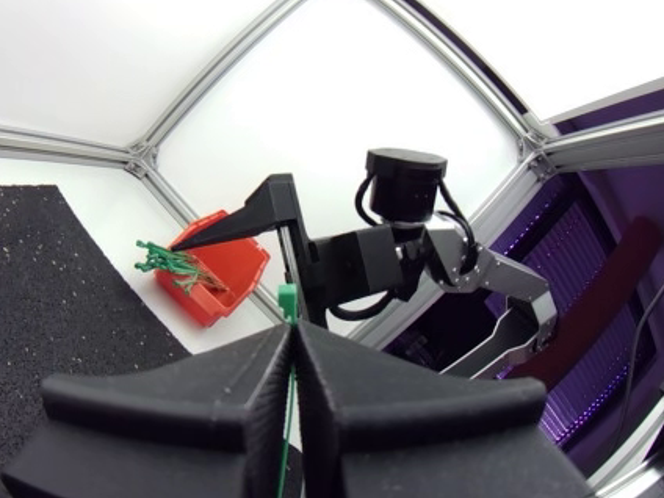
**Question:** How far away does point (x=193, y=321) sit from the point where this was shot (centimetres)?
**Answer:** 55.3

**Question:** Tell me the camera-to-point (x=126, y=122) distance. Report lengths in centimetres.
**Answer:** 67.2

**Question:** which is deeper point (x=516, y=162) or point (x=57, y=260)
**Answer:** point (x=516, y=162)

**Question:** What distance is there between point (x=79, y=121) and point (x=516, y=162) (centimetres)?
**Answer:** 99.7

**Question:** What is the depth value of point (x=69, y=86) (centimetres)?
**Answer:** 44.5

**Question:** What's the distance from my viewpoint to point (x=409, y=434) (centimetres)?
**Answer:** 3.9

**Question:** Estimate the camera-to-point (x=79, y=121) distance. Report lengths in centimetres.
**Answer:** 53.3

